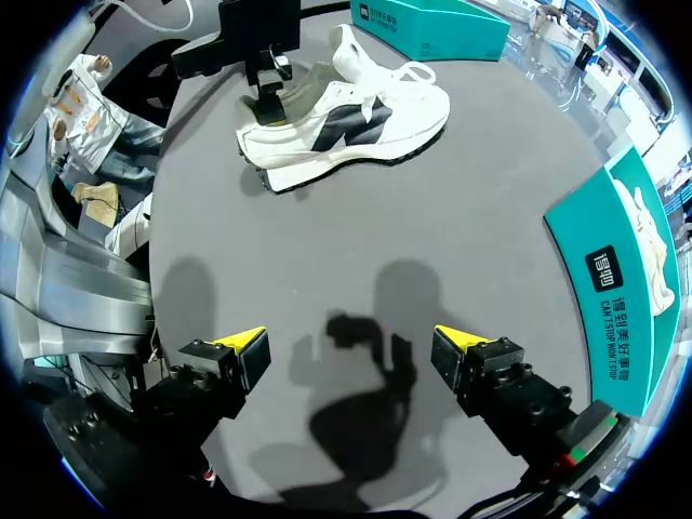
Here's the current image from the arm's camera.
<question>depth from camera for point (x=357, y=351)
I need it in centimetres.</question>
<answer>22.7</answer>
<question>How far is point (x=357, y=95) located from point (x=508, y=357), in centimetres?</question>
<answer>25.0</answer>
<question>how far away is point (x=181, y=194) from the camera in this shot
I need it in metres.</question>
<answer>0.316</answer>
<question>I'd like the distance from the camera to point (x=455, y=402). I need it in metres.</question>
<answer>0.197</answer>
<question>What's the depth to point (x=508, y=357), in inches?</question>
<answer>2.6</answer>
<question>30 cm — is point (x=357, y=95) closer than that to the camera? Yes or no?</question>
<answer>yes</answer>
